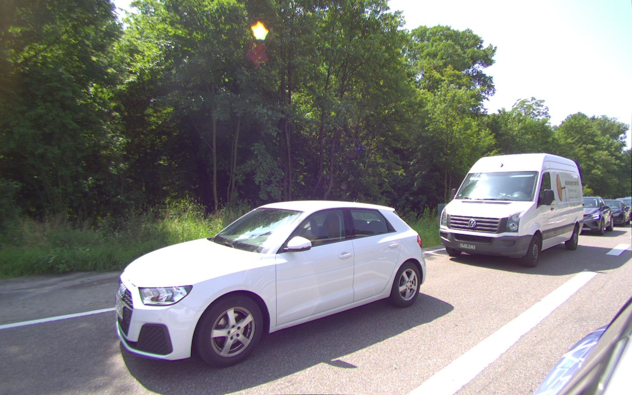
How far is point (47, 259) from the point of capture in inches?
242

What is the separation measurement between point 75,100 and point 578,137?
58215mm

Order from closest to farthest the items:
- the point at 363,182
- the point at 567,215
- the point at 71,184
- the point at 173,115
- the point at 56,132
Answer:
the point at 567,215 < the point at 56,132 < the point at 71,184 < the point at 173,115 < the point at 363,182

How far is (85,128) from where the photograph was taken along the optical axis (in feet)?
34.6

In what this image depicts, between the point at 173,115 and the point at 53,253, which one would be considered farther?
the point at 173,115

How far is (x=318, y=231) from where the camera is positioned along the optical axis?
13.3 ft

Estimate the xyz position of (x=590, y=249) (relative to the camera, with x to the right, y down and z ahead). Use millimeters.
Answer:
(7949, 1526, 9338)

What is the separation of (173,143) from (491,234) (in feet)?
45.1

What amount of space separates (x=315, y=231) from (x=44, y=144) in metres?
9.90

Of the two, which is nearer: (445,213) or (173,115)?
(445,213)

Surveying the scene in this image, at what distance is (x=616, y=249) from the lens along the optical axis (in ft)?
30.5

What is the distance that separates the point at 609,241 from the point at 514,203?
23.1 feet

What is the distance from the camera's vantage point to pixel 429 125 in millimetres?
32420

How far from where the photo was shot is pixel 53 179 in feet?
33.4

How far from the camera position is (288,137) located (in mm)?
19083

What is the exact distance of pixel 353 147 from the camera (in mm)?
19341

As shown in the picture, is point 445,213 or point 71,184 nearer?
point 445,213

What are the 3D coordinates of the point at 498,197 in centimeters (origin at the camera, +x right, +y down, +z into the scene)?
(433, 7, 757)

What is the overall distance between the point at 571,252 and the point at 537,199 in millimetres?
2888

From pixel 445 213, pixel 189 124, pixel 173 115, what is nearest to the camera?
pixel 445 213

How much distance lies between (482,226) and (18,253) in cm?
945

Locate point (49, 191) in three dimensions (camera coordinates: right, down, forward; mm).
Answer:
(-8041, -61, 10032)

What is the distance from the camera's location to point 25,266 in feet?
19.9
